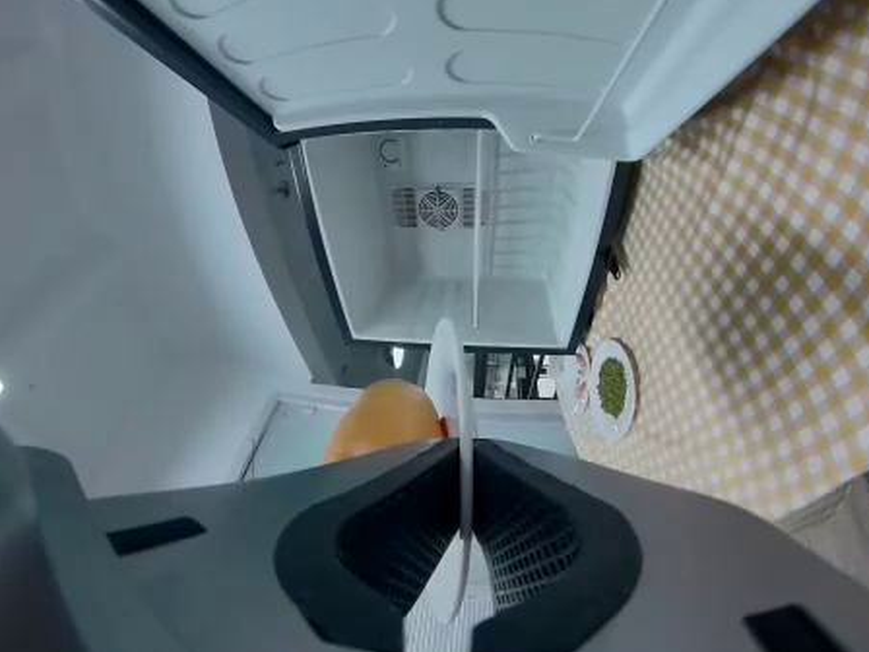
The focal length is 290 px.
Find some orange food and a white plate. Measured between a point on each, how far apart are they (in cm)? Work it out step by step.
Orange food: at (392, 412), depth ≈ 11.3 cm
White plate: at (611, 429), depth ≈ 41.5 cm
Offset in the image plane ≈ 30.2 cm
Depth offset = 41.5 − 11.3 = 30.2 cm
Distance = √(offset in the image plane² + depth offset²) = √(30.2² + 30.2²) = 42.7 cm
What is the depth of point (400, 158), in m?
0.54
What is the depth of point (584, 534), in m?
0.04
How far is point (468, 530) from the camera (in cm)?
7.9
